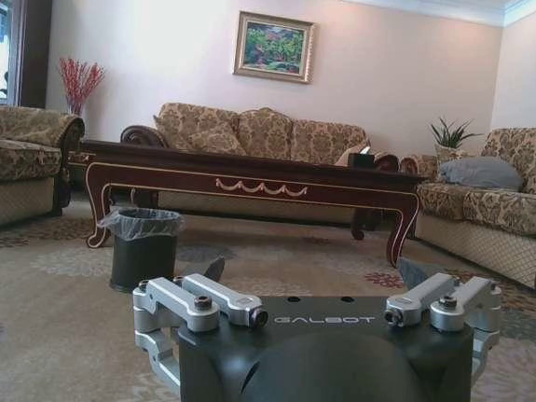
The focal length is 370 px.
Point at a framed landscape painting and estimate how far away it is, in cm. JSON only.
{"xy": [274, 47], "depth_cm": 380.1}
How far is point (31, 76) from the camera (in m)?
3.271
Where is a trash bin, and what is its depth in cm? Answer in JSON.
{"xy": [145, 233], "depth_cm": 121.8}
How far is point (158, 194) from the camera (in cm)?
270.9
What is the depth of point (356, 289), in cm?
152.3
